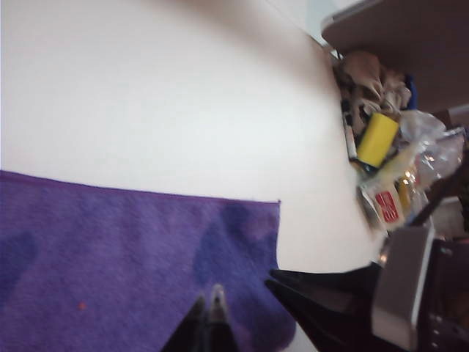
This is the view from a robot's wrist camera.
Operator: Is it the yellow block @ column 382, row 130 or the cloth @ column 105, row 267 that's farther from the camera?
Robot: The yellow block is further away.
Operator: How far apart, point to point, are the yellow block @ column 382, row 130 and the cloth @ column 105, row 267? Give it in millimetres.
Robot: 617 mm
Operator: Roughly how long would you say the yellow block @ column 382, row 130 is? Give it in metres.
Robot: I'd put the yellow block @ column 382, row 130 at 0.099 m.
